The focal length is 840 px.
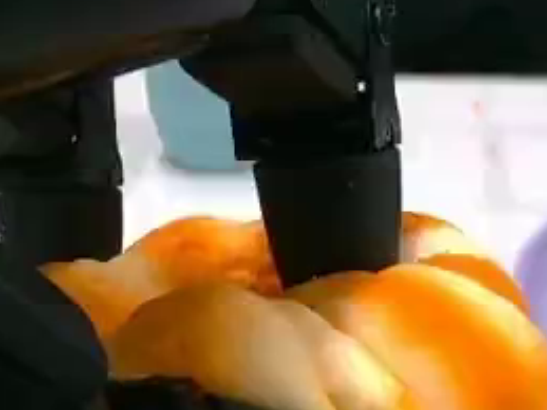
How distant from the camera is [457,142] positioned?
438 millimetres

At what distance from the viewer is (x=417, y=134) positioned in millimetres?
450

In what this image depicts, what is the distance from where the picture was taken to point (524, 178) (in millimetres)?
392

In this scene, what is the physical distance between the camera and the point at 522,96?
502 mm

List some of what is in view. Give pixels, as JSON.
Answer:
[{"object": "bread", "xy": [429, 366]}]

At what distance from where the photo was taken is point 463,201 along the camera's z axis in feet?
1.22

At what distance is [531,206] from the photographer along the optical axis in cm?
36.6

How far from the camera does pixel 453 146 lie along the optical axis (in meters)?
0.43

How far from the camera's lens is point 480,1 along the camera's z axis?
79.4 cm
